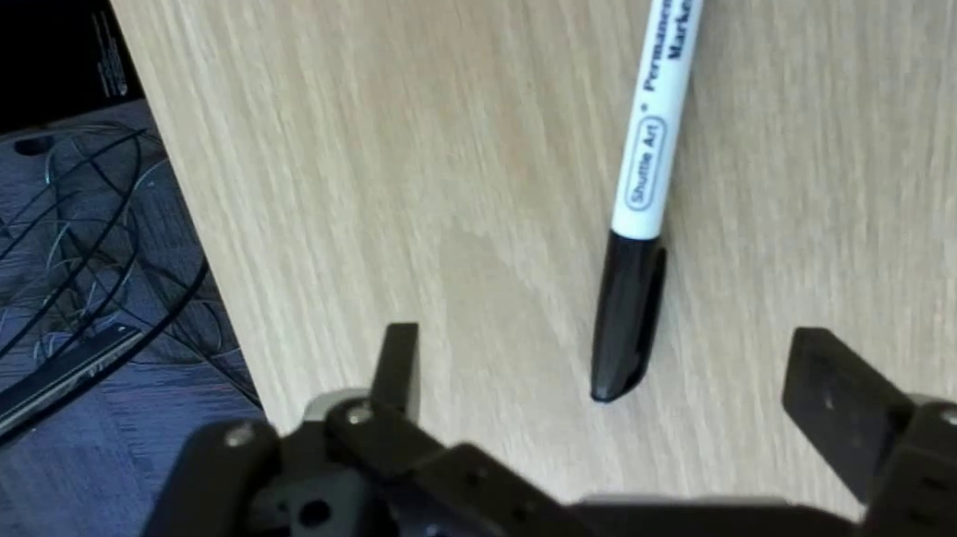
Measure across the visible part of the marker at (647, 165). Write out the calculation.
Actual size ≈ 1.3 cm
Endpoints: (623, 161), (672, 169)
Apparent size = √((672 − 623)² + (169 − 161)²) = 50 px
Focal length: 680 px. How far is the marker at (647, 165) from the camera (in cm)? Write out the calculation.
Distance from the camera = focal length × actual size / apparent size = 680 × 1.3 / 50 = 17.7 cm
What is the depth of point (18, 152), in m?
1.06
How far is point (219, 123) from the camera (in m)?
0.20
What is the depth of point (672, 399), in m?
0.21
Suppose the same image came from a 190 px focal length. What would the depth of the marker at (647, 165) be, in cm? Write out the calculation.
Distance from the camera = focal length × actual size / apparent size = 190 × 1.3 / 50 = 4.9 cm
